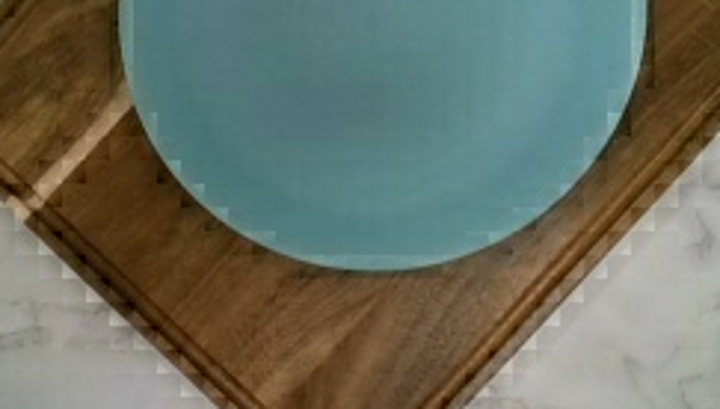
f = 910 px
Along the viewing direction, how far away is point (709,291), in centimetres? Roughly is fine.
46 cm
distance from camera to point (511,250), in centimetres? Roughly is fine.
46 cm
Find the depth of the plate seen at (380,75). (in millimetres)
457 mm
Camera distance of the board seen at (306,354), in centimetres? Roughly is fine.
46 cm
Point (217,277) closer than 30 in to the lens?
yes
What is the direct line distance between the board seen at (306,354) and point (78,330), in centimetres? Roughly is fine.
12 cm
